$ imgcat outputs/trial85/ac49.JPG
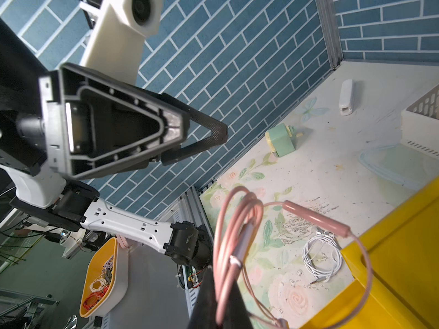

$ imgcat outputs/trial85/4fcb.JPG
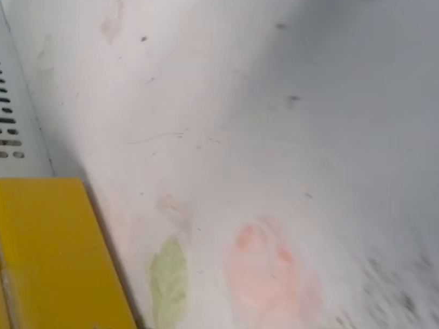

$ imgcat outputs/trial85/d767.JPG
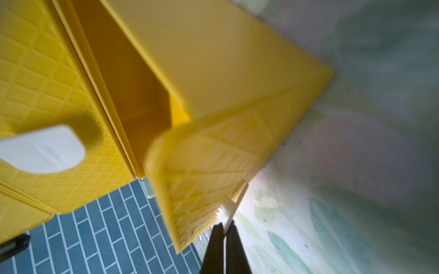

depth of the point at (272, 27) Around 7.1 centimetres.
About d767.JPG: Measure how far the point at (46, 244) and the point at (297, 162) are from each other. They're about 86.1 centimetres apart.
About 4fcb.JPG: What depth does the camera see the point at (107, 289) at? Somewhere near 21.9 centimetres.
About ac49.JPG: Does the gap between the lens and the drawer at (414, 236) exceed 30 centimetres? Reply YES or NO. NO
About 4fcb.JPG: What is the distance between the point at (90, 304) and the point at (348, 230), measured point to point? Somewhere around 14.1 centimetres.
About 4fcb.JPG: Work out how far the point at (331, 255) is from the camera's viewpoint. The point at (331, 255) sits about 16.2 centimetres away.
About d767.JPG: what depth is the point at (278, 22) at 6.9 centimetres.
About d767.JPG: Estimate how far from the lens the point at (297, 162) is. 8.6 centimetres or so.
